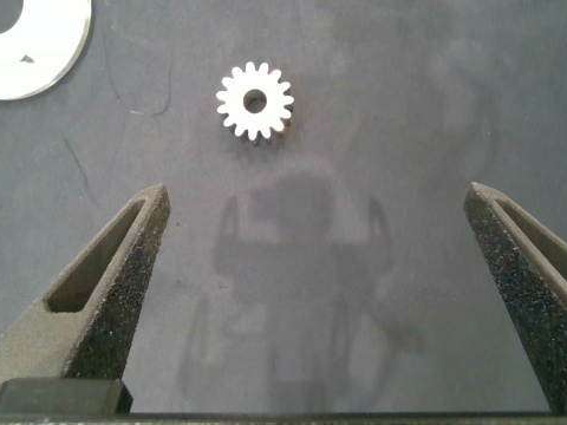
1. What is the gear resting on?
A dark grey surface
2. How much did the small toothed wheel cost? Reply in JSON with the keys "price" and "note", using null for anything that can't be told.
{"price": null, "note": "The photo doesn't show what it cost."}
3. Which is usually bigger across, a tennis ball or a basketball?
A basketball
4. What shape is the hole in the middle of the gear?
Round
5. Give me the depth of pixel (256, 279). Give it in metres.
Somewhere near 0.290 metres.
